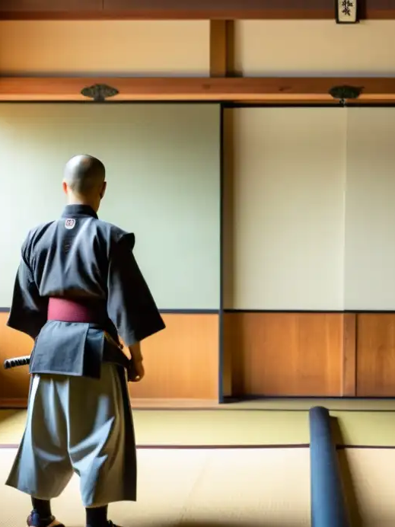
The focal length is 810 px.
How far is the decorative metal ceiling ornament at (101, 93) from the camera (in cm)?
514.5
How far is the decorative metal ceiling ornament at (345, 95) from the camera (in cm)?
515.2
